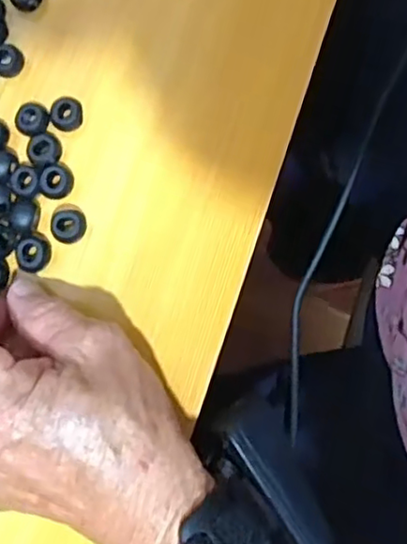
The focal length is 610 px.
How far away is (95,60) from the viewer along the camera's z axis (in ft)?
1.052

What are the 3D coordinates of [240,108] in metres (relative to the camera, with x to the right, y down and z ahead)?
(0.020, -0.087, 0.318)

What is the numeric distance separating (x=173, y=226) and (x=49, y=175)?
69mm

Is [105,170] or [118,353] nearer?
[118,353]

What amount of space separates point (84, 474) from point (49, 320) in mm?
66

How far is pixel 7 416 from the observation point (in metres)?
0.233

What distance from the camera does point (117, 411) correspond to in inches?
9.65

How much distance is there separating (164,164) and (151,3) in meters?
0.095

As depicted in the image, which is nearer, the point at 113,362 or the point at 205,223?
the point at 113,362

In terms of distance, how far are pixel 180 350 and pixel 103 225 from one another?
7.4 cm

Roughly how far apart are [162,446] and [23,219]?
5.04 inches

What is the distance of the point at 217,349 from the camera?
0.310m

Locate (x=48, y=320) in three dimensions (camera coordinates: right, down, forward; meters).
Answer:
(-0.069, 0.020, 0.275)

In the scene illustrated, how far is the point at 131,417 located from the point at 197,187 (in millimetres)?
122

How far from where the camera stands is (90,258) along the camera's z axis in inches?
12.35

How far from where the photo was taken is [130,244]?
1.032 feet

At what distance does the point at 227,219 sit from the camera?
0.314m

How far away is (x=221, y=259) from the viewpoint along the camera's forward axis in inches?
12.36

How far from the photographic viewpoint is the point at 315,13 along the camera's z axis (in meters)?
0.323

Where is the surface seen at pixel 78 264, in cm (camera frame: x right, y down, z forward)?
(-6.4, -0.5, 31.4)
